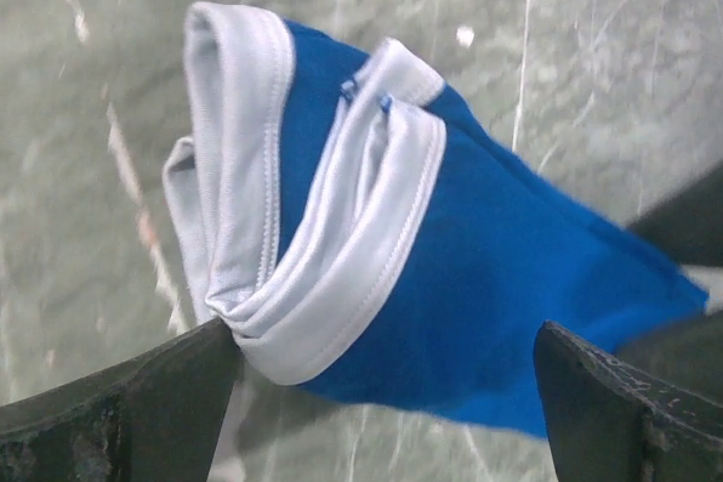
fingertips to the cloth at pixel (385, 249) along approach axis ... 0.3 in
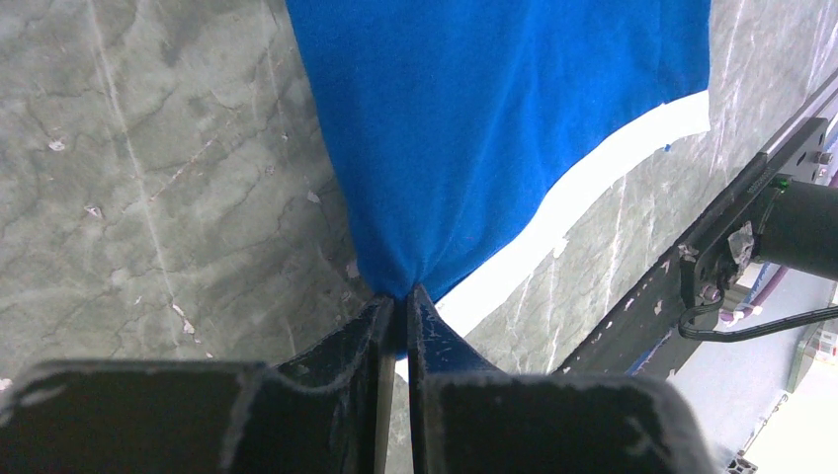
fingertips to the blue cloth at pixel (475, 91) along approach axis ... 1.8 in
